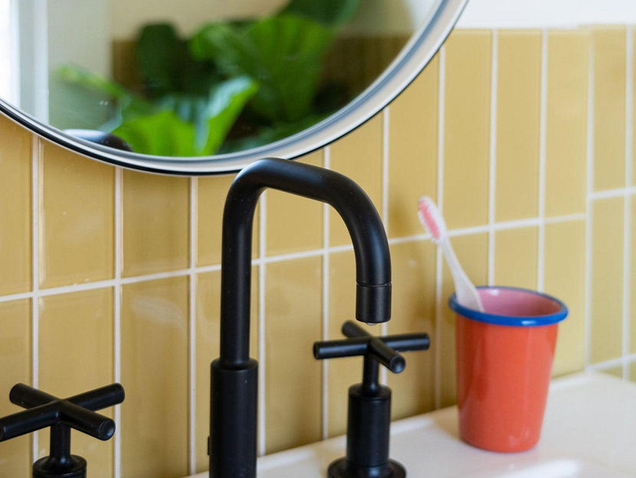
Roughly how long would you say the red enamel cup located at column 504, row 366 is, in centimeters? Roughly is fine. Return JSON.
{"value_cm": 10}
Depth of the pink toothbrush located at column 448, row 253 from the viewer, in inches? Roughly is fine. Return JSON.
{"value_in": 41}
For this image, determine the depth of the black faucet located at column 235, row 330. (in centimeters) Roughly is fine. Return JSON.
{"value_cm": 92}
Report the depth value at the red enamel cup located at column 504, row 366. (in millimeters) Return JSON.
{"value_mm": 1020}
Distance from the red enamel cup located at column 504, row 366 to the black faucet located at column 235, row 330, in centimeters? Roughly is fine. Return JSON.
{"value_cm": 19}
